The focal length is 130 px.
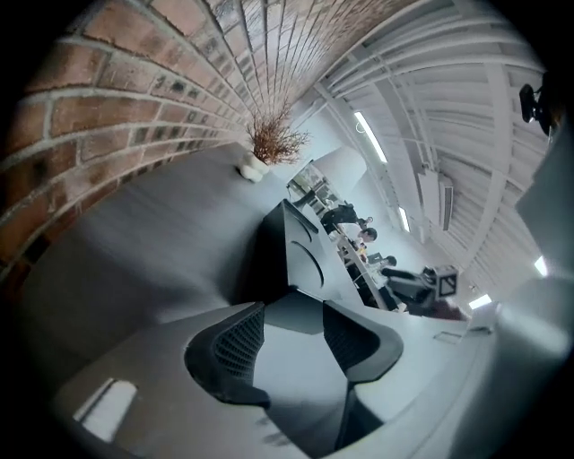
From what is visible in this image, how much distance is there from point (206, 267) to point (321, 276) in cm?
17.1

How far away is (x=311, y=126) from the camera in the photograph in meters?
2.875

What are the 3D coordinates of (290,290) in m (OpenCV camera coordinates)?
(0.000, 0.061, 0.131)

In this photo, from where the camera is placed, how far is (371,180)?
11.484ft

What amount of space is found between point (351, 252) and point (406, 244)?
11.089 feet

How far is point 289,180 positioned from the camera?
3.648 m

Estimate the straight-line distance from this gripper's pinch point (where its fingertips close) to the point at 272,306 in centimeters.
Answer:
5.1

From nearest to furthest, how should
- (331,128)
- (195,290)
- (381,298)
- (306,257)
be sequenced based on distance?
(195,290)
(306,257)
(381,298)
(331,128)

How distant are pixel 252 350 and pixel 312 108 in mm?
3855

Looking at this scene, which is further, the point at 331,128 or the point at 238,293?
the point at 331,128

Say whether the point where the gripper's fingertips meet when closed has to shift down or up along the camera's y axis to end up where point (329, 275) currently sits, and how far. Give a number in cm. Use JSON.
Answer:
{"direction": "down", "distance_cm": 3.2}

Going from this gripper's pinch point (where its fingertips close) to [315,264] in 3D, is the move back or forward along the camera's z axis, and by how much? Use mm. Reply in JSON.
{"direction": "forward", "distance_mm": 113}

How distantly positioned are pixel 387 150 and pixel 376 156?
22.60 inches

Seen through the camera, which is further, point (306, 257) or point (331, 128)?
point (331, 128)

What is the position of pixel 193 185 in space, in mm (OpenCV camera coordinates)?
(-188, -89, 223)

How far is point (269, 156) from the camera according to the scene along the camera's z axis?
41.2 cm

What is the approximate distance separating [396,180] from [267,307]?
4104 millimetres

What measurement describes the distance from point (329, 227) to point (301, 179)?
206.2 centimetres

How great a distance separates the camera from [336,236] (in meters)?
2.059

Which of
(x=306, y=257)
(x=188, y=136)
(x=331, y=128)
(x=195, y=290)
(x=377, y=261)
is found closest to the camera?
(x=195, y=290)

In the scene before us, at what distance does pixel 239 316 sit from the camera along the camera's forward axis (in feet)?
0.223

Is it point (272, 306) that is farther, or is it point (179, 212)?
point (179, 212)

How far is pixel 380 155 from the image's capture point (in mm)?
2223

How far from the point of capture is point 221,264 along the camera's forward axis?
17.2 centimetres

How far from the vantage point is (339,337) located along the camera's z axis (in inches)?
2.82

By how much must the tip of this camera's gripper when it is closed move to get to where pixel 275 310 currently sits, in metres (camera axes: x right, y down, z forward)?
(-0.025, 0.042, 0.036)

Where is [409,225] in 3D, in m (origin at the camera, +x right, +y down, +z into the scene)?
(3.783, -0.162, 3.476)
